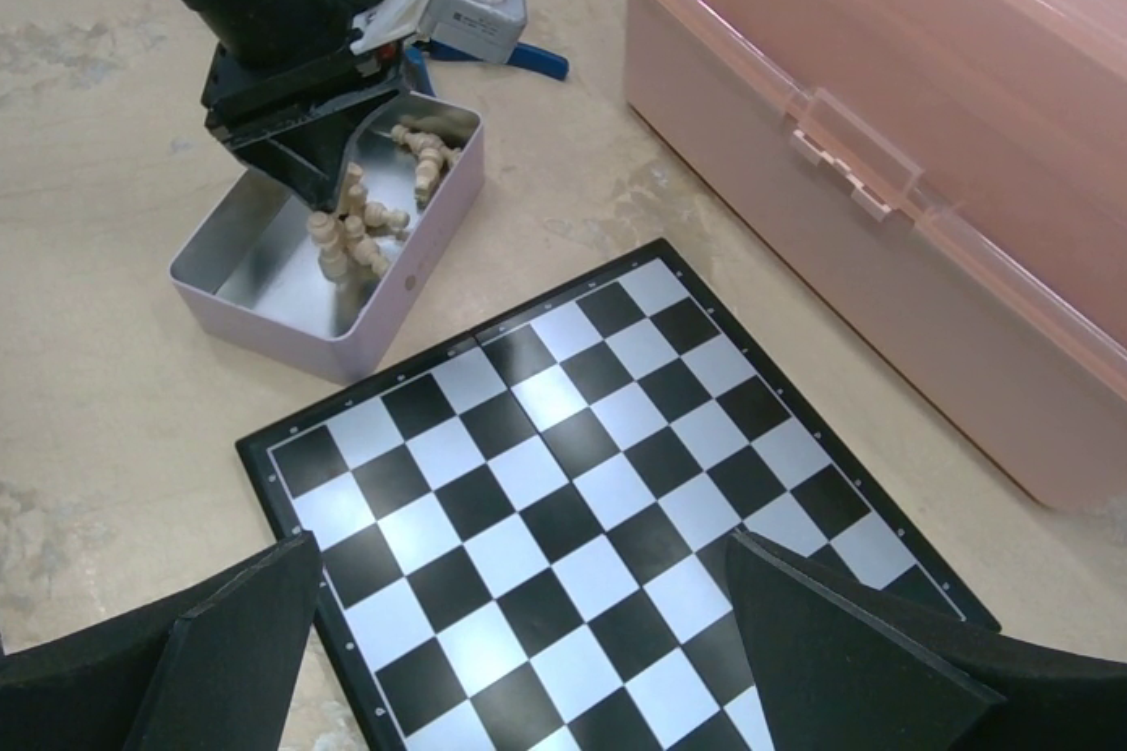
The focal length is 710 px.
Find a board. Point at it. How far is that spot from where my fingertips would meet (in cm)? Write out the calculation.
Where the fingertips would meet: pixel (523, 544), depth ≈ 14.6 cm
Board: pixel (524, 482), depth ≈ 36.7 cm
Ahead = object depth − fingertip depth = 36.7 − 14.6 = 22.1 cm
Right of the fingertips ≈ -0.3 cm
Down from the fingertips ≈ 2.2 cm
Distance = √(ahead² + right² + down²) = √(22.1² + (-0.3)² + 2.2²) = 22.2 cm
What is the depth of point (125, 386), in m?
0.403
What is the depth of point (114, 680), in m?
0.071
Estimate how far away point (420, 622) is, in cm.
33.1
